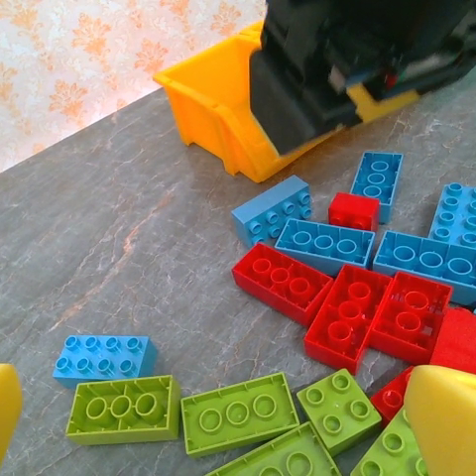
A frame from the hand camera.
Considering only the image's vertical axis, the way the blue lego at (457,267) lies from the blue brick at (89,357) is up.
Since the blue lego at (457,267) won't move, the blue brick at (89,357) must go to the right in the image to meet it.
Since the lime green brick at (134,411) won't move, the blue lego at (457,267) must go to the left in the image to meet it.
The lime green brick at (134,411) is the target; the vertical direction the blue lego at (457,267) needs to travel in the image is down.
